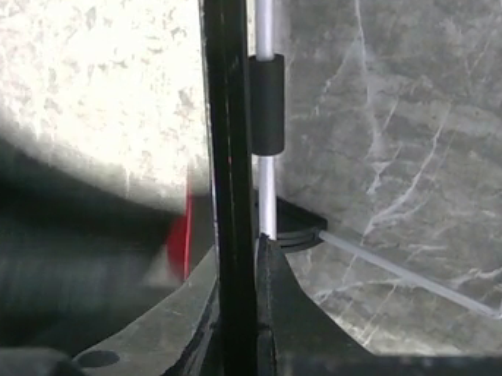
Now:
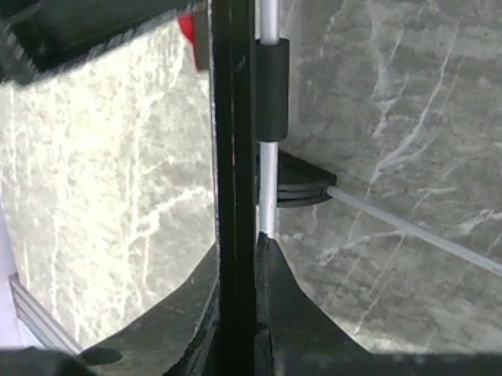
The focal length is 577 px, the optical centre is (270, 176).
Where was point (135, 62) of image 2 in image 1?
[126, 97]
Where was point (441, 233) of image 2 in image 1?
[431, 281]
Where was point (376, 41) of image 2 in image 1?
[371, 108]
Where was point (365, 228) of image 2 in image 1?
[358, 275]
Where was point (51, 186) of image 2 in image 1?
hidden
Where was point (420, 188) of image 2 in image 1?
[412, 243]
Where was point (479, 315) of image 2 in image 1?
hidden
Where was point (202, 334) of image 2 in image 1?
on the gripper
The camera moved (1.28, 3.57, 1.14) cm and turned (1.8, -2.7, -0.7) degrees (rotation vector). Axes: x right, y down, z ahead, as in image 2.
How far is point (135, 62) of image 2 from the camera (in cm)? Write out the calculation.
Same point in image 1: (126, 97)
Lens distortion: small
Without the rotation = (126, 97) rotated by (-1.8, 2.7, 0.7) degrees = (156, 115)
Parallax in y = 115 - 62 = 53 px
Pixels from centre = 115 - 176 = -61 px
Depth = (focal length · move down - pixels from centre · move ahead) / parallax = (577 · 3.57 - (-61) · 1.14) / 53 = (2059.89 - (-69.54)) / 53 = 2129.43 / 53 = 40.2 cm
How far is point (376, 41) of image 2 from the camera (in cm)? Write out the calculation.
Same point in image 1: (371, 108)
Lens distortion: small
Without the rotation = (371, 108) rotated by (-1.8, 2.7, 0.7) degrees = (400, 127)
Parallax in y = 127 - 41 = 86 px
Pixels from centre = 127 - 176 = -49 px
Depth = (focal length · move down - pixels from centre · move ahead) / parallax = (577 · 3.57 - (-49) · 1.14) / 86 = (2059.89 - (-55.86)) / 86 = 2115.75 / 86 = 24.6 cm
